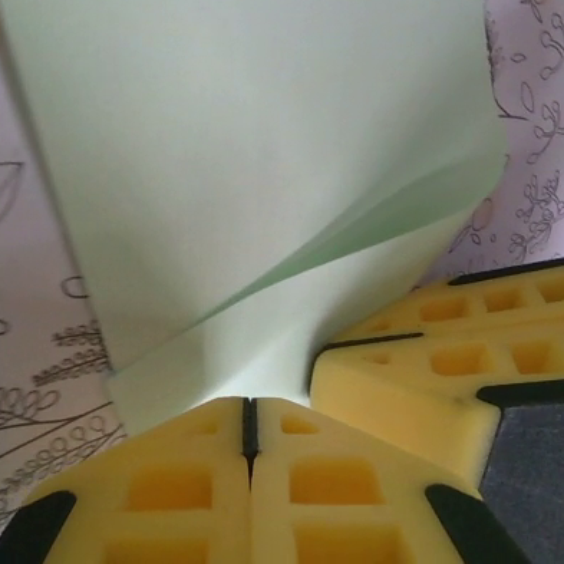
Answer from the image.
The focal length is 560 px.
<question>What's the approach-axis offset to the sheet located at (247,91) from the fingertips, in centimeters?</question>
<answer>1.7 centimeters</answer>
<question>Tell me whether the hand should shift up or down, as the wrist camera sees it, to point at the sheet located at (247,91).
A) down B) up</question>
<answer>B</answer>
